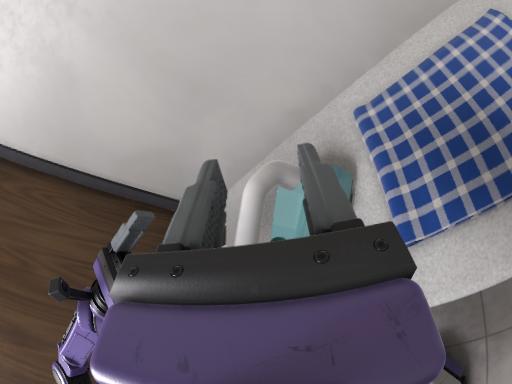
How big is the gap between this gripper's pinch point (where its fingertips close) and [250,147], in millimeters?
482

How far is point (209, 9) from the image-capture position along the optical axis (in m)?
0.299

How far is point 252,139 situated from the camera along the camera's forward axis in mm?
595

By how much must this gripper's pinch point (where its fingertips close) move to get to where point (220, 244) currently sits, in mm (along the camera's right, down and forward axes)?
(-22, 43, -34)

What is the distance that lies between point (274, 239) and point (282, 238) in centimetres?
1.3

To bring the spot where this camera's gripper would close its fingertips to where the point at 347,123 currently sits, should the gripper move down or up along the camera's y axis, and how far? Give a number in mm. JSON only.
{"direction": "up", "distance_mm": 100}

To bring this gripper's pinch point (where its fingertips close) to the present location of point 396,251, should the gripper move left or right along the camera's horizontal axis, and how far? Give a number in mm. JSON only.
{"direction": "right", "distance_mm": 36}

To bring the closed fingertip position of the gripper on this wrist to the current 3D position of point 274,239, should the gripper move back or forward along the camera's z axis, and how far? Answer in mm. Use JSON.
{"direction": "forward", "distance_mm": 151}

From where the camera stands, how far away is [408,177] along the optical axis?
0.240 meters

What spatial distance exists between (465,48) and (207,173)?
371mm

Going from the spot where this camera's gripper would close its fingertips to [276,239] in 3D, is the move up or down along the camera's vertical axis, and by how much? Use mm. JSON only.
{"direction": "down", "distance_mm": 78}

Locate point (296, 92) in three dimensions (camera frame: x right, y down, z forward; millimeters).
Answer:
(89, -219, 468)

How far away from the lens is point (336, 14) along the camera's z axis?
0.307m

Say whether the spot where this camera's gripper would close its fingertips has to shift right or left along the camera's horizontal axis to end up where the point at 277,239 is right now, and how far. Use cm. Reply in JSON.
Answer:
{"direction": "right", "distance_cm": 2.6}

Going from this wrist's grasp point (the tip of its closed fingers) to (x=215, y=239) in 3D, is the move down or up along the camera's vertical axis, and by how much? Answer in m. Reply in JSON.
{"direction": "down", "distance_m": 0.040}

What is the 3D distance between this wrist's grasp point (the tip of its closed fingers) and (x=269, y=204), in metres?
0.329

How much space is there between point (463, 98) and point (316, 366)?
32.4 centimetres

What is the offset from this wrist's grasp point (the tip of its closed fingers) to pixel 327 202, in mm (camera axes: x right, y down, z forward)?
(26, 19, -62)

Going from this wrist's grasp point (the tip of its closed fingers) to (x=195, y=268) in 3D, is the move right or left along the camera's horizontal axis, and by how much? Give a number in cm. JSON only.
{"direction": "left", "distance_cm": 2.1}

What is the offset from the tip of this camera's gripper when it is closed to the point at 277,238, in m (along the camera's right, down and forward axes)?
(0.026, 0.077, 0.147)
